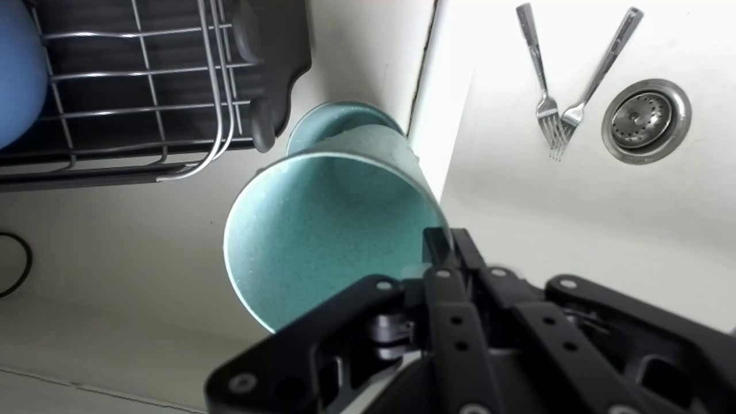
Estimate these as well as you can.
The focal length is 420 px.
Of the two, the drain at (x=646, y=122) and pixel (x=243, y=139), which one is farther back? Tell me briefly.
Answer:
Of the two, the drain at (x=646, y=122) and pixel (x=243, y=139), the farther is the drain at (x=646, y=122).
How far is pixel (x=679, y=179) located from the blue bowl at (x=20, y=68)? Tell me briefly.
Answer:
The 3D distance between pixel (x=679, y=179) and the blue bowl at (x=20, y=68) comes to 74.4cm.
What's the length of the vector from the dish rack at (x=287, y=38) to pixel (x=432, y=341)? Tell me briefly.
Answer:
Taking depth into account, the dish rack at (x=287, y=38) and pixel (x=432, y=341) are 34.5cm apart.
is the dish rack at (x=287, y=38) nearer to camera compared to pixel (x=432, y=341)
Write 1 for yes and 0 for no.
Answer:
0
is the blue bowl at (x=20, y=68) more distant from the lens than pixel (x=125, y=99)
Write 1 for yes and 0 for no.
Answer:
0
